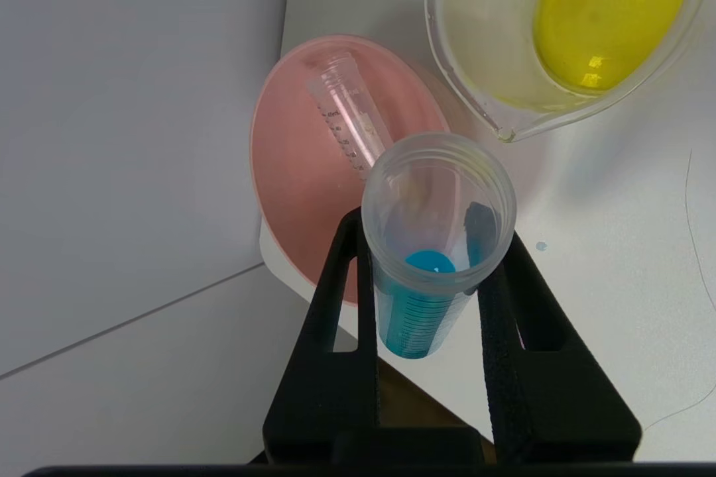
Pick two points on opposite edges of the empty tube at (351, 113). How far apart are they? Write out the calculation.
Physical size ≈ 2.9 cm
Opposite edges: (328, 125), (374, 102)
Size in the image = √((374 − 328)² + (125 − 102)²) = 51 px
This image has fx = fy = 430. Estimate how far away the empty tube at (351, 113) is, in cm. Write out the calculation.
Distance = focal length × physical size / size in the image = 430 × 2.9 / 51 = 24.5 cm
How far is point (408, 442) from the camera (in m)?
0.063
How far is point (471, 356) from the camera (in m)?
0.317
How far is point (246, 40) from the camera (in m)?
0.301
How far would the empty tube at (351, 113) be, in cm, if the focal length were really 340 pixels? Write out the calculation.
Distance = focal length × physical size / size in the image = 340 × 2.9 / 51 = 19.3 cm
